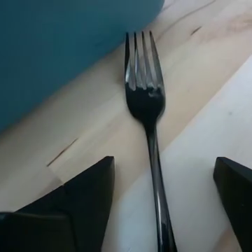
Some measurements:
the black fork near (146, 105) vertical alignment error from the gripper's centerline, hand camera: Up by 3.1 cm.
hand lateral shift for the black fork near (146, 105): Left by 0.9 cm.
range to the black fork near (146, 105): 9.7 cm.
